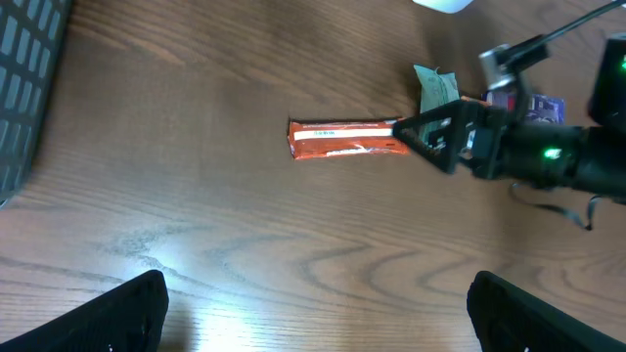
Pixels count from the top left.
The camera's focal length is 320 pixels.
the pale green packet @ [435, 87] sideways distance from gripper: right by 6.7 inches
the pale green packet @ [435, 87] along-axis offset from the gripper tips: 15.3 inches
